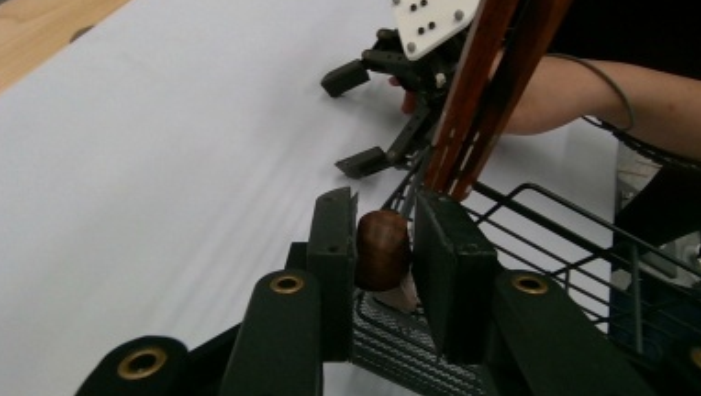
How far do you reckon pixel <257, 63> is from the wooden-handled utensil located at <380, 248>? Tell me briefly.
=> Best guess: 12.2 inches.
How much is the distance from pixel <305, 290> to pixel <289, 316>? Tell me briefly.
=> Close to 0.3 inches.
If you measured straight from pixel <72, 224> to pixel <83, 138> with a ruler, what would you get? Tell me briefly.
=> Just about 2.6 inches.
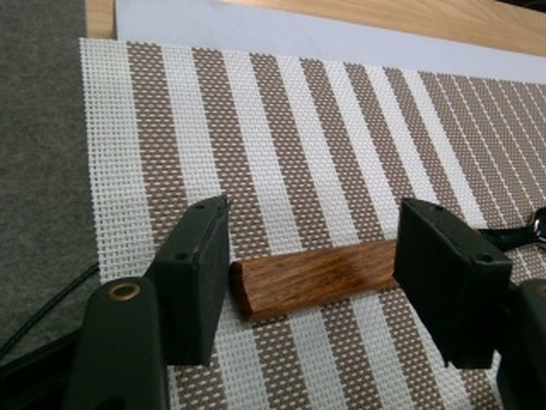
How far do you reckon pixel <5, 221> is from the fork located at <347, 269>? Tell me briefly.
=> Best guess: 32.6 inches.
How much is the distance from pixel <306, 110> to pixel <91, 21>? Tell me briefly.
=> Close to 3.8 inches.
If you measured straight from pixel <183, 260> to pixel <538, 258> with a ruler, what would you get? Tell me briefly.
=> Just about 6.5 inches.
